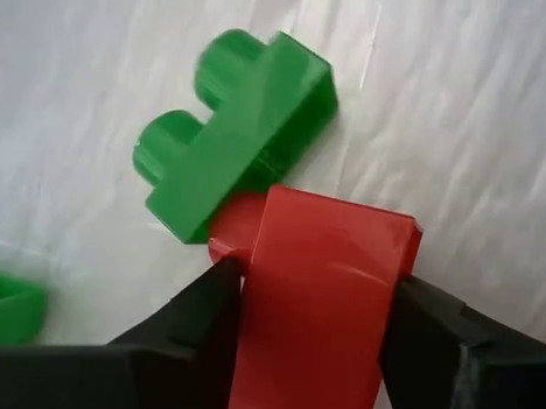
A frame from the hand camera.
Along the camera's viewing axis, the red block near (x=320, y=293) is 87 mm out.
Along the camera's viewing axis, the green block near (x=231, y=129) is 109 mm out.
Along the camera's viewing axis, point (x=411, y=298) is 77 mm out.
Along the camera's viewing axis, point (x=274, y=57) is 106 mm out.
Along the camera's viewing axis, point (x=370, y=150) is 128 mm out.
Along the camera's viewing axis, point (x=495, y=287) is 118 mm out.
